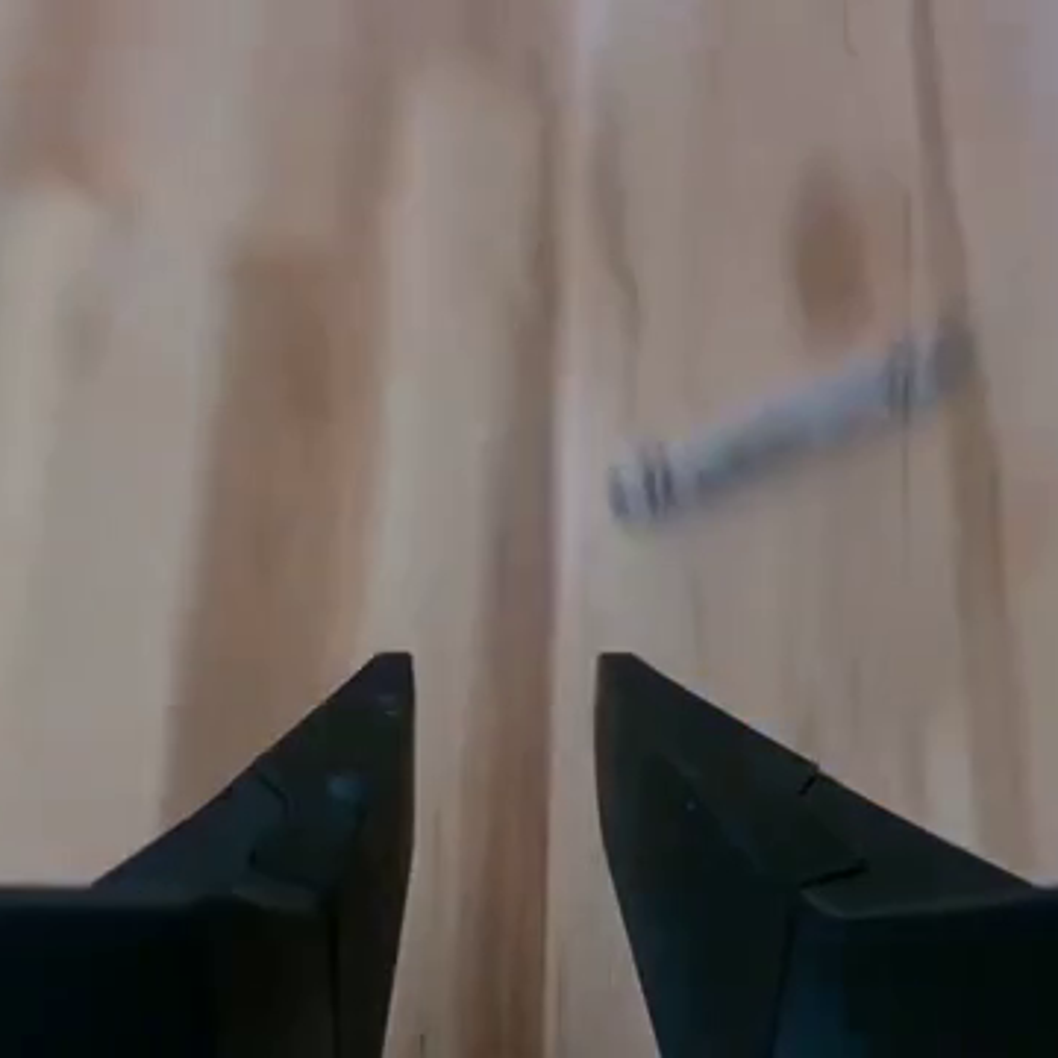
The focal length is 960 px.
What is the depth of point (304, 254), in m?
0.25
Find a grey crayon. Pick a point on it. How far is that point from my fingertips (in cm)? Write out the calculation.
Where the fingertips would meet: pixel (514, 703), depth ≈ 11.0 cm
Grey crayon: pixel (886, 386), depth ≈ 22.5 cm
Forward = object depth - fingertip depth = 22.5 - 11.0 = 11.5 cm
Right of the fingertips ≈ 9.9 cm
Down from the fingertips ≈ -5.5 cm
Straight-line distance = sqrt(forward^2 + right^2 + down^2) = sqrt(11.5^2 + 9.9^2 + (-5.5)^2) = 16.1 cm
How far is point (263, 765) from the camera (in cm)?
7.6
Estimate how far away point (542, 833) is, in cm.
20.8
